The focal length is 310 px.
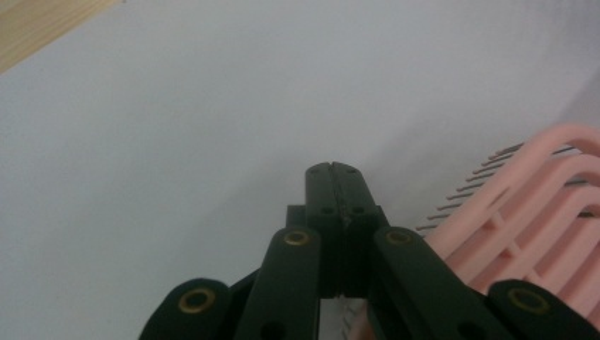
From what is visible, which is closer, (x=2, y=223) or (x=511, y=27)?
(x=2, y=223)

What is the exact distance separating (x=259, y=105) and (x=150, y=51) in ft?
0.219

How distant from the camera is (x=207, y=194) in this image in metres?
0.130

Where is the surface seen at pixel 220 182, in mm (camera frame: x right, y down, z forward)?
(-35, 5, 132)

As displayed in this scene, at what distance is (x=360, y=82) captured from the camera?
0.481 feet

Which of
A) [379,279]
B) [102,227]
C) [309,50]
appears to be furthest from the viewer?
[309,50]

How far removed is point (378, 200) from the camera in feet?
0.416

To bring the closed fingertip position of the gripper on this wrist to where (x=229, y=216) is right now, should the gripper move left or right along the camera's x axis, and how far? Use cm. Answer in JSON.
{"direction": "left", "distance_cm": 3.9}

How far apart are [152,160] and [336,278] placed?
100 millimetres

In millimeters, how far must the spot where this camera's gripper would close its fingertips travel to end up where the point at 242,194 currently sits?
38

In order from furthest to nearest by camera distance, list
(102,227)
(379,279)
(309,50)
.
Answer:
(309,50)
(102,227)
(379,279)

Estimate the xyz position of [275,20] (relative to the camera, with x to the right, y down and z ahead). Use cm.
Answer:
(-1.3, -7.9, 16.2)

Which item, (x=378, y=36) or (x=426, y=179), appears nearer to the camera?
(x=426, y=179)

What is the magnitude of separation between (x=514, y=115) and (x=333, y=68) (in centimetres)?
8.5

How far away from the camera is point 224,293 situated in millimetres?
59

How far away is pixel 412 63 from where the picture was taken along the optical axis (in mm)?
149

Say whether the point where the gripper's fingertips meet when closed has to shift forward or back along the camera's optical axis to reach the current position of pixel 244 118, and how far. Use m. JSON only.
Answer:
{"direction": "forward", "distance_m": 0.029}

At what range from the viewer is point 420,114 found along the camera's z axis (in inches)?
5.51

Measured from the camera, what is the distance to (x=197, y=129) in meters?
0.141

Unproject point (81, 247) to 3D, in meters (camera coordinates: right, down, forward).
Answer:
(-0.090, 0.032, 0.124)

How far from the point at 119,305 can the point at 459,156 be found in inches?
5.90

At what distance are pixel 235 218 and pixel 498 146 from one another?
4.61 inches

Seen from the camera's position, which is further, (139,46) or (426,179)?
(139,46)

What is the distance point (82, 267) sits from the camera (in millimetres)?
122

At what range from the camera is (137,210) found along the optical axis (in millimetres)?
129

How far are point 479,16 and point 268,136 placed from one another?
12.6 centimetres

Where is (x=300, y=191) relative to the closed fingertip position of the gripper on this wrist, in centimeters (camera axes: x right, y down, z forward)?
(-1.0, 0.2, 1.5)
